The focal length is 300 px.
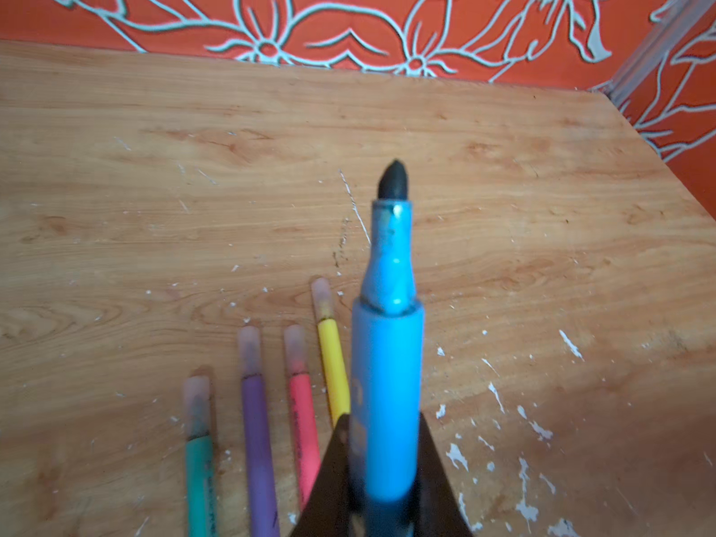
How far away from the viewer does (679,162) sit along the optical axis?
1.714ft

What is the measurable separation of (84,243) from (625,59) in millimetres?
883

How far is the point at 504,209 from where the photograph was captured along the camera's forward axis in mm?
360

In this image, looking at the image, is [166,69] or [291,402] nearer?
[291,402]

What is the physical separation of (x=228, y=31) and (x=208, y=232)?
29.4 cm

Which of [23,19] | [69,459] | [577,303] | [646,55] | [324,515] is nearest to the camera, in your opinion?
[324,515]

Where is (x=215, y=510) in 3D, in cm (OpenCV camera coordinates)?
(-8.5, 13.6, 19.1)

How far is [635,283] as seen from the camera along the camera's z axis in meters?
0.340

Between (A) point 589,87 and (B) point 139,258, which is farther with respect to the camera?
(A) point 589,87

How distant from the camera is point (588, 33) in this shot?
496 mm

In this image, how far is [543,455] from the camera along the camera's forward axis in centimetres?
23.7

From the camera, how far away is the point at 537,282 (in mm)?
317

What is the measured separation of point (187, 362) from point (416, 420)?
0.710ft

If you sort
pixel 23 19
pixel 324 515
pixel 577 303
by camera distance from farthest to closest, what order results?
pixel 23 19
pixel 577 303
pixel 324 515

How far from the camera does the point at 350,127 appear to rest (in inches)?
15.04

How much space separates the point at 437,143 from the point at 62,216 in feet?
1.304

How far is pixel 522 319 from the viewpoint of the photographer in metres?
0.292

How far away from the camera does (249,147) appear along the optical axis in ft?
1.108

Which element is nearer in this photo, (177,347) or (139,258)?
(177,347)

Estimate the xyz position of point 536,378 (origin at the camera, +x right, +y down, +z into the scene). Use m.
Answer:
(0.161, 0.092, 0.266)

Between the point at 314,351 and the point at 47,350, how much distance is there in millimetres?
180

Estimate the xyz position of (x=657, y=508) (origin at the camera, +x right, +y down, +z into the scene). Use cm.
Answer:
(23.8, 17.8, 23.2)

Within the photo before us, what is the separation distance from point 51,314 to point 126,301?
0.045m
